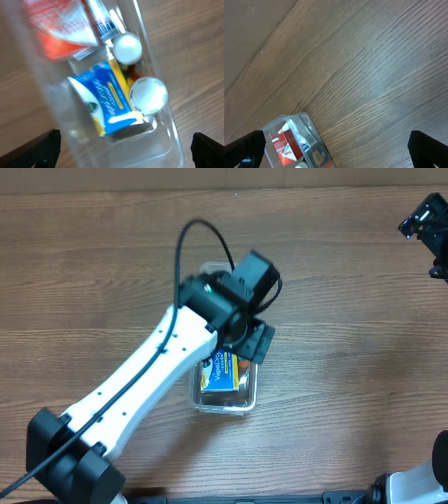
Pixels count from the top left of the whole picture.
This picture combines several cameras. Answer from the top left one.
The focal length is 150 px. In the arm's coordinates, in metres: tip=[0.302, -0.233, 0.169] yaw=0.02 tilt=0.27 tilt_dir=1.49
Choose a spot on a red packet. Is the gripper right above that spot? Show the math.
Red packet: at (60, 28)
Spot straight below the gripper: (122, 89)
Offset right in the picture ≈ -0.075 m
Offset up in the picture ≈ 0.082 m
Picture right, in the arm's axes = (cos(yaw), sin(yaw)) = (cos(0.02), sin(0.02)) = (1.000, 0.020)
Picture up, in the arm's axes = (-sin(yaw), cos(yaw)) = (-0.020, 1.000)
Move = offset right × picture right + offset up × picture up = -0.075 × (1.000, 0.020) + 0.082 × (-0.020, 1.000) = (-0.077, 0.081) m
Target = tip + move = (0.302, -0.233) + (-0.077, 0.081) = (0.225, -0.152) m
Distance to move = √((-0.077)² + 0.081²) = 0.112 m
Lined up (within 0.02 m)? 0.112 ≥ 0.02, so no
